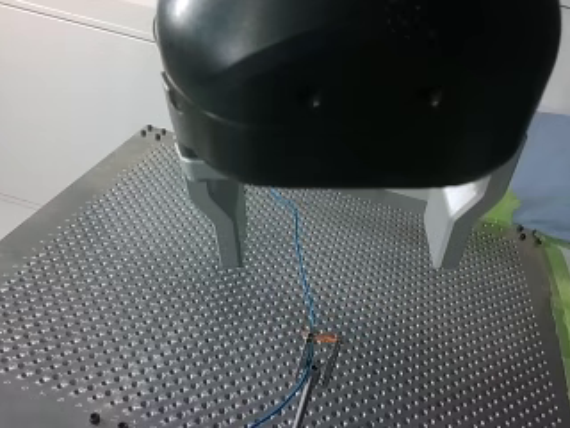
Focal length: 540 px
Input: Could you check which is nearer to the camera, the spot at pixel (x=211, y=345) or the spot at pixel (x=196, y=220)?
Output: the spot at pixel (x=211, y=345)
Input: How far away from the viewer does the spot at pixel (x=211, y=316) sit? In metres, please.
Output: 0.699 meters
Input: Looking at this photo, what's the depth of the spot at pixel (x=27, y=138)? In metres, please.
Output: 1.817 meters
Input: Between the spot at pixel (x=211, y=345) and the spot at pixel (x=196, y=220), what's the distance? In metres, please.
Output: 0.271 meters
